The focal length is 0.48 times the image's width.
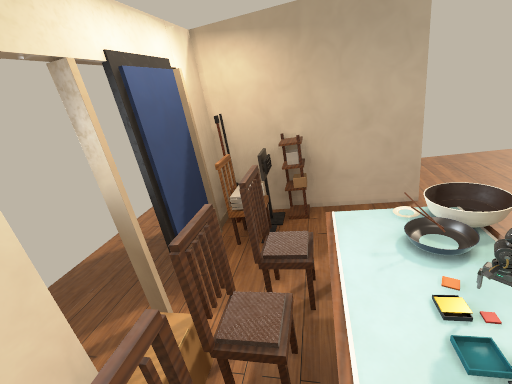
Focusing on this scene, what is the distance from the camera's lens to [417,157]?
3.361 metres

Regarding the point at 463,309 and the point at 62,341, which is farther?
the point at 62,341

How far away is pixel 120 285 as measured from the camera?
2966 millimetres

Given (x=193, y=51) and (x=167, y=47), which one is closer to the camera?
(x=167, y=47)

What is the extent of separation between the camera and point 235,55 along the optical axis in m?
3.334

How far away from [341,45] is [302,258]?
2.593 metres

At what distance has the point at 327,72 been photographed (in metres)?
3.190

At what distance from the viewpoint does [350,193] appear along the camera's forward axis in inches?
147.45

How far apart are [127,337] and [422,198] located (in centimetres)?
399.5

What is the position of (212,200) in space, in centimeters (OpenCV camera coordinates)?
(-59.8, 11.7, 349.1)

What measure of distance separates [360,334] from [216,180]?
3003 mm

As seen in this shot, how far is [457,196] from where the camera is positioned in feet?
6.469

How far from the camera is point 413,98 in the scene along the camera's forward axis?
310.7 cm

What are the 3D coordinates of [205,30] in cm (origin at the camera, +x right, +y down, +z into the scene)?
(-65.5, -209.4, 329.1)

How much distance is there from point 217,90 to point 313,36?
55.33 inches

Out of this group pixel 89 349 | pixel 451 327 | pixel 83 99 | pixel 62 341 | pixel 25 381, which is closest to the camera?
pixel 451 327

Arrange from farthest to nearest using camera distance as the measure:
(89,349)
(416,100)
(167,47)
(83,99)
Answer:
(416,100) > (167,47) > (89,349) > (83,99)

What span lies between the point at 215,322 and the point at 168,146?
67.95 inches

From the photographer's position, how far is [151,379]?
77.7 centimetres

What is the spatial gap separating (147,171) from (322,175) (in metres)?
2.424

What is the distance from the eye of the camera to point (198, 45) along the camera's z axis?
3.380 metres

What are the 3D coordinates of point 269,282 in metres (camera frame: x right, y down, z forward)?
(0.115, 0.770, 2.158)

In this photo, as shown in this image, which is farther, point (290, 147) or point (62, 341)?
point (290, 147)
